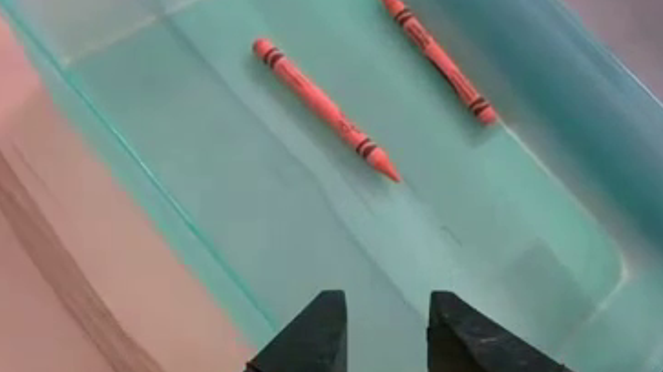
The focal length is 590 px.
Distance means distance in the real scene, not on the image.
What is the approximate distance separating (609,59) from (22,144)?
0.799 ft

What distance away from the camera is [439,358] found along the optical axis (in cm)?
9.3

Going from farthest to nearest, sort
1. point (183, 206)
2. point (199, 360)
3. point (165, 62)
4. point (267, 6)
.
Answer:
point (267, 6), point (165, 62), point (183, 206), point (199, 360)

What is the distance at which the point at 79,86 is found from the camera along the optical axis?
10.13 inches

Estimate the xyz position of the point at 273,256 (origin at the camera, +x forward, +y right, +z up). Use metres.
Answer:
(0.245, -0.024, -0.029)

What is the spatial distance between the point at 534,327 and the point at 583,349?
23 millimetres

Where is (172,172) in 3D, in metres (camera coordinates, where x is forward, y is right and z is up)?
(0.251, -0.067, 0.006)

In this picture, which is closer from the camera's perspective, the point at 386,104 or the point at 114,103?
the point at 114,103

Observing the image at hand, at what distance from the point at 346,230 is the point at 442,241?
1.78 inches

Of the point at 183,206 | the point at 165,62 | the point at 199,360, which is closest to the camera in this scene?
the point at 199,360

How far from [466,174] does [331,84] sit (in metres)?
0.078

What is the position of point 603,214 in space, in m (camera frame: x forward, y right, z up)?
(0.291, 0.135, -0.014)

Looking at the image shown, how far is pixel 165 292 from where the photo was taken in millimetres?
229

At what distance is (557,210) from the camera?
0.289 metres

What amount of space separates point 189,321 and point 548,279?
16.2cm

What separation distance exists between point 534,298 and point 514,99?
103 millimetres

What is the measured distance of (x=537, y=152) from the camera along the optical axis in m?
0.299

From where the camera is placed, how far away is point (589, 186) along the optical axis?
0.963ft

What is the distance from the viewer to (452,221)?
10.72 inches

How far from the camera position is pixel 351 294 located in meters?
0.246

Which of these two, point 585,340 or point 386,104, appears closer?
point 585,340

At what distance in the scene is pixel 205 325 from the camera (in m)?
0.227

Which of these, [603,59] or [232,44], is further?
[232,44]
